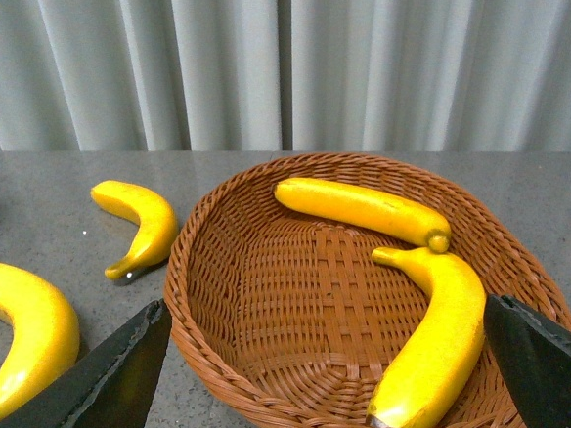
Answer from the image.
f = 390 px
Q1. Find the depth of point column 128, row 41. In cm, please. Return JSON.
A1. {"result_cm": 58.3}

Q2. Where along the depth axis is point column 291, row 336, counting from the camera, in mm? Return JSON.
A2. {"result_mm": 282}

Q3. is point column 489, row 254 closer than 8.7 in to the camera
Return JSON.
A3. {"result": false}

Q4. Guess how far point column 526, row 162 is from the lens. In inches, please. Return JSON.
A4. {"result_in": 23.7}

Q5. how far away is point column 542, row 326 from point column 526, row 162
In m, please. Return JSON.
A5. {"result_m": 0.620}

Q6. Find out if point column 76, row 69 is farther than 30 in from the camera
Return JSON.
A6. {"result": false}

